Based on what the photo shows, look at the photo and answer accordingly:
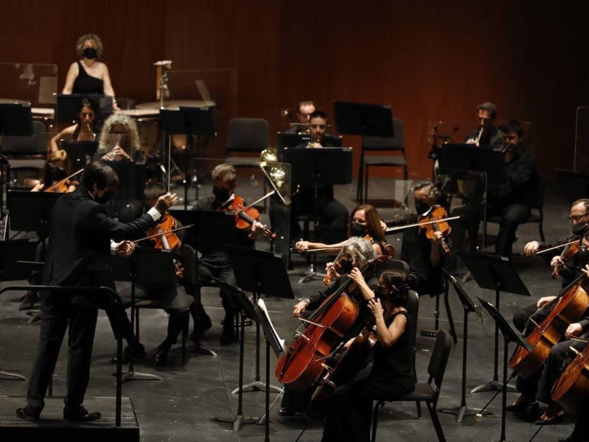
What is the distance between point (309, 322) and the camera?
12.7 metres

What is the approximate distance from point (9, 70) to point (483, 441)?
40.4 feet

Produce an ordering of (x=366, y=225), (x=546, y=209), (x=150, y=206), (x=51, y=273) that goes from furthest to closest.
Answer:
(x=546, y=209), (x=150, y=206), (x=366, y=225), (x=51, y=273)

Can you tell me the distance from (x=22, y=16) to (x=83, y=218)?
1461 centimetres

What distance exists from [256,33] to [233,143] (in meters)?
4.47

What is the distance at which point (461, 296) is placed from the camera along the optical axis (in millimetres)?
13089

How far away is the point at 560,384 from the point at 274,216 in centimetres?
657

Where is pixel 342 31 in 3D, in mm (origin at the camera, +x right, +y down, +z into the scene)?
(567, -2229, 27779)

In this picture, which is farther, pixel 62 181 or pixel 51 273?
pixel 62 181

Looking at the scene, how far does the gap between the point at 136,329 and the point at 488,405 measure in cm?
281

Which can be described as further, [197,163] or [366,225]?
[197,163]

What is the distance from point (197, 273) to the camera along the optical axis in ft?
53.1

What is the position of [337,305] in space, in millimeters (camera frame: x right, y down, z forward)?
(234, 459, 12804)

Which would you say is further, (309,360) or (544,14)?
(544,14)

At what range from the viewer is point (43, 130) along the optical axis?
23.2 metres

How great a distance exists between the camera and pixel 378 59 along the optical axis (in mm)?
27761

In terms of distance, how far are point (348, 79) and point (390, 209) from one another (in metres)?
5.19

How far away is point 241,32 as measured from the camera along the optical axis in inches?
1079

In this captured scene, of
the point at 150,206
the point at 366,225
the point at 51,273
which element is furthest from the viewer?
the point at 150,206

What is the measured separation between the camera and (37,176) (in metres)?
24.0

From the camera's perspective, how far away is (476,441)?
518 inches

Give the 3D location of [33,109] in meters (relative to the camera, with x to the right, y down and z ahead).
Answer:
(-2.70, -1.16, 24.37)

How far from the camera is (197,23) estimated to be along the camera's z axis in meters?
27.2
